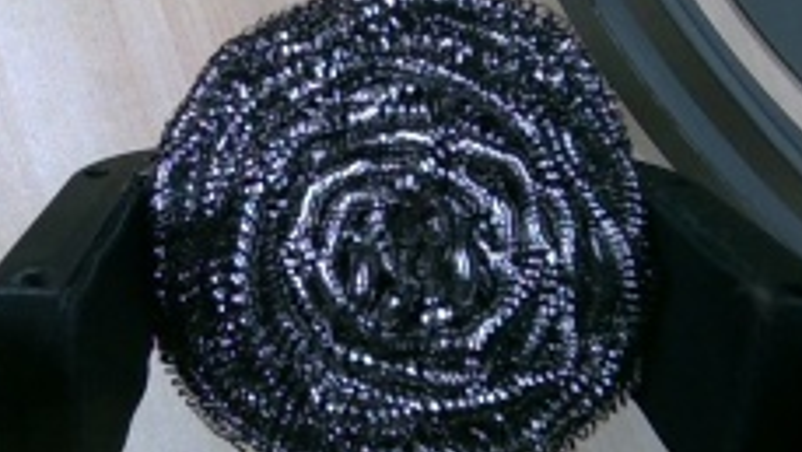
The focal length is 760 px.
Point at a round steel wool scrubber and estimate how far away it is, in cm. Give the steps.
Pixel: (401, 215)
Opposite edges: (158, 257), (641, 233)
Apparent size = √((641 - 158)² + (257 - 233)²) = 484 px
True size ≈ 4.4 cm
Distance = focal length · true size / apparent size = 760 · 4.4 / 484 = 6.9 cm
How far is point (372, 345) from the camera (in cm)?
6.6
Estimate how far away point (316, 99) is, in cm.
6.8
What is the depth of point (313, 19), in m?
0.07
